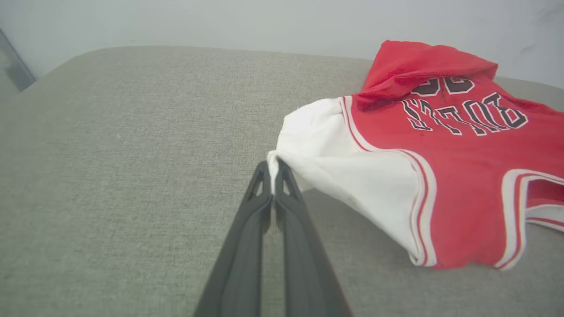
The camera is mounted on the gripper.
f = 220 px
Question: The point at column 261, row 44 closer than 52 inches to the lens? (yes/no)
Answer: Yes.

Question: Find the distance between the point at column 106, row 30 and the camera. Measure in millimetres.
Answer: 524

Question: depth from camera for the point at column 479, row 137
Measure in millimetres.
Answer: 228

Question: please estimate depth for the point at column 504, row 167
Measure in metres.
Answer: 0.194

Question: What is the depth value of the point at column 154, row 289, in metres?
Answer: 0.131

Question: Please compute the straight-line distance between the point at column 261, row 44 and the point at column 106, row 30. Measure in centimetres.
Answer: 39.4

